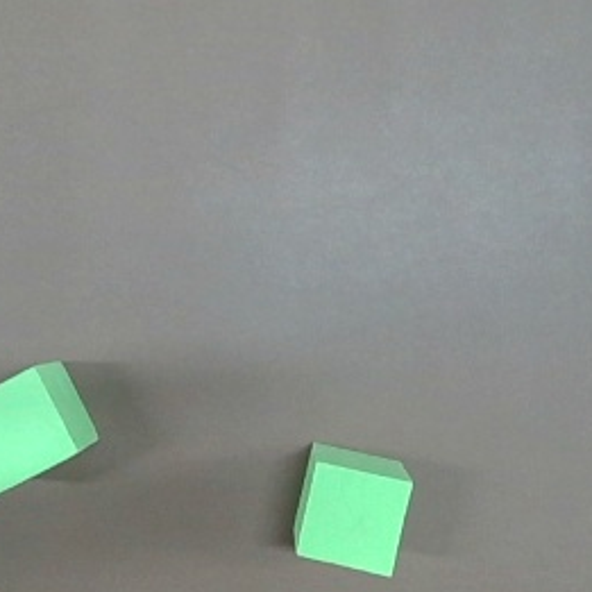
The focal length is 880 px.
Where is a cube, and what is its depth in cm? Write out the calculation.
Location: (357, 493)
Edges: (302, 498), (402, 520)
Apparent size = √((402 − 302)² + (520 − 498)²) = 102 px
Physical size ≈ 6.2 cm
Distance = focal length × physical size / apparent size = 880 × 6.2 / 102 = 53.5 cm
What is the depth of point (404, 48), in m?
0.572
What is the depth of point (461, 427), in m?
0.584
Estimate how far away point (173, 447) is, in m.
0.587
